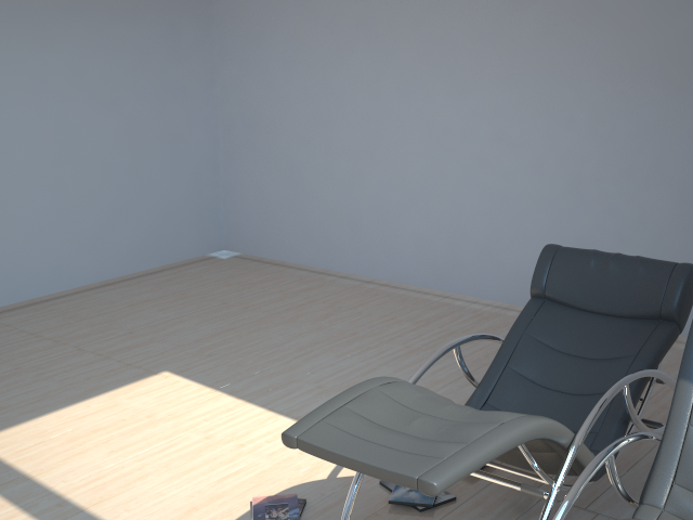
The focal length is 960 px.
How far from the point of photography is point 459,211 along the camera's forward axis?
6912 mm

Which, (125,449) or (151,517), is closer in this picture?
(151,517)

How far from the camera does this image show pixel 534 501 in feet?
13.5

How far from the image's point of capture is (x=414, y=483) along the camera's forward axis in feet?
9.37

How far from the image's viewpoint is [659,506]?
316 cm

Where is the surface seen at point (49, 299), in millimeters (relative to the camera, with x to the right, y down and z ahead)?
(-2217, 290, 7318)

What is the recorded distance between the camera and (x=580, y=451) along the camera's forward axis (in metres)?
3.44

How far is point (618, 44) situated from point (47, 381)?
157 inches

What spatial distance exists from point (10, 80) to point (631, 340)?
478 cm

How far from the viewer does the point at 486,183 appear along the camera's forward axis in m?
6.72

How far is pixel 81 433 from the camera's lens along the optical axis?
492 centimetres

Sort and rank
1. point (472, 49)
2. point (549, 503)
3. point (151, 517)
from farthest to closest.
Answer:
point (472, 49)
point (151, 517)
point (549, 503)

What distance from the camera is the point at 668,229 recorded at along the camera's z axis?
592cm

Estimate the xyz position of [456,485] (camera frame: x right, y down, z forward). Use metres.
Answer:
(0.48, 0.99, 4.26)

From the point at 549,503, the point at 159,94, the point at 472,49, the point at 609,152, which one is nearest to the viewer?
the point at 549,503

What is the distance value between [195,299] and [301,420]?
4126mm

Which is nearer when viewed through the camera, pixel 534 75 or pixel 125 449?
pixel 125 449

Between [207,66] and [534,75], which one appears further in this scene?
[207,66]

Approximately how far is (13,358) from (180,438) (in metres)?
1.76

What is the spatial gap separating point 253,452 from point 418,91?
327 cm

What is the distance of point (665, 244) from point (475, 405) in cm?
247

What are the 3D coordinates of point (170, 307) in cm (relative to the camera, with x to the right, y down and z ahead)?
(-127, 34, 706)

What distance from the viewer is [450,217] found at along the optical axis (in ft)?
22.9
